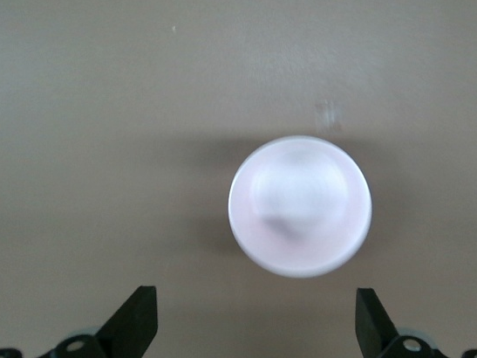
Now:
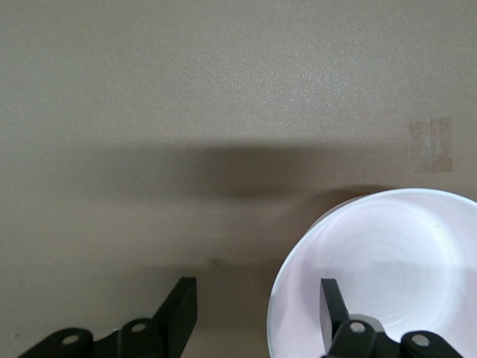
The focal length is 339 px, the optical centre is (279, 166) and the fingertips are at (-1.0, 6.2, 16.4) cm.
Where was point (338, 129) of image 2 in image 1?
[274, 107]
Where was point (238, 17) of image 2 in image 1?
[216, 44]
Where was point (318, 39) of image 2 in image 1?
[261, 55]
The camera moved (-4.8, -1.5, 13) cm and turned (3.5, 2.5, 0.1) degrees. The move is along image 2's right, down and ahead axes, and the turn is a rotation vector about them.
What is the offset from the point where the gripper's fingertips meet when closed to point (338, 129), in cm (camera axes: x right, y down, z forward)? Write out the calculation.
Same point in image 1: (274, 107)
Lens distortion: small
With the camera's turn undone = (274, 107) rotated by (-3.5, -2.5, -0.1) degrees = (259, 128)
Parallax in x = 259 - 338 = -79 px
Pixels from centre = 259 - 279 = -20 px
Depth = (focal length * move right - pixels from centre * move ahead) / parallax = (339 * (-4.8) - (-20) * 13) / (-79) = (-1627.2 - (-260)) / (-79) = -1367.2 / (-79) = 17.3 cm
Right of the camera = (x - centre x) * depth / focal length = (338 - 279) * 17.3 / 339 = 3.0 cm
Down from the camera = (y - centre y) * depth / focal length = (129 - 166) * 17.3 / 339 = -1.9 cm
From the fingertips = (right, down, depth) - fingertips = (3.0, -1.9, 17.3) - (-1.0, 6.2, 16.4) = (4.0, -8.1, 0.9) cm
Between the fingers? no
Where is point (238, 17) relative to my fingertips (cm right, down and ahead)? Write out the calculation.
Same point in image 1: (216, 44)
Lens distortion: small
With the camera's turn undone = (216, 44) rotated by (-3.5, -2.5, -0.1) degrees = (202, 66)
Parallax in y = 66 - 17 = 49 px
Pixels from centre = 66 - 166 = -100 px
Depth = (focal length * move down - pixels from centre * move ahead) / parallax = (339 * (-1.5) - (-100) * 13) / 49 = (-508.5 - (-1300)) / 49 = 791.5 / 49 = 16.2 cm
Right of the camera = (x - centre x) * depth / focal length = (238 - 279) * 16.2 / 339 = -2.0 cm
Down from the camera = (y - centre y) * depth / focal length = (17 - 166) * 16.2 / 339 = -7.1 cm
From the fingertips = (right, down, depth) - fingertips = (-2.0, -7.1, 16.2) - (-1.0, 6.2, 16.4) = (-1.0, -13.3, -0.2) cm
Between the fingers? no
